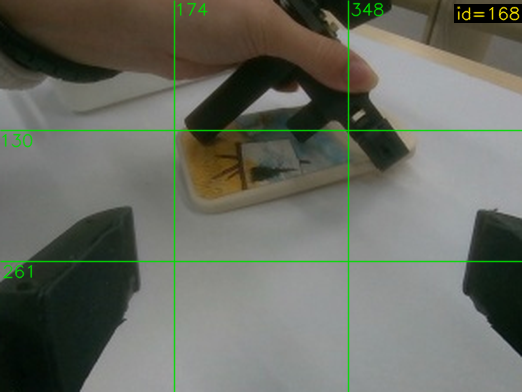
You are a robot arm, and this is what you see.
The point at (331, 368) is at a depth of 17.6 cm.
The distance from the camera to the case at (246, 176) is 26.1 cm.
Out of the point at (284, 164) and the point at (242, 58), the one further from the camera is the point at (284, 164).
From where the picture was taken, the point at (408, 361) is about 17.9 cm away.
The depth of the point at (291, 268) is 21.8 cm.
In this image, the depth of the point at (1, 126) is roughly 32.8 cm.
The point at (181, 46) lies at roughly 20.1 cm from the camera.
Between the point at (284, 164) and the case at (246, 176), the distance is 3.0 cm.
